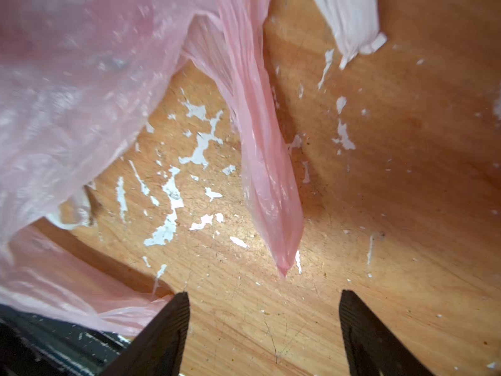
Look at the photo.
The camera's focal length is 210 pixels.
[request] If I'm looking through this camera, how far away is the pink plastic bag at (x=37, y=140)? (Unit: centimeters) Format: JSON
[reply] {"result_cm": 16.2}
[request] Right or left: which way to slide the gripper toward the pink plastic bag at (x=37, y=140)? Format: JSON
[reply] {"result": "left"}
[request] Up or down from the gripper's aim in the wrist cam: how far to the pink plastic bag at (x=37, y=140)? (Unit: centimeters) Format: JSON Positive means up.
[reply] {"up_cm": 4.3}
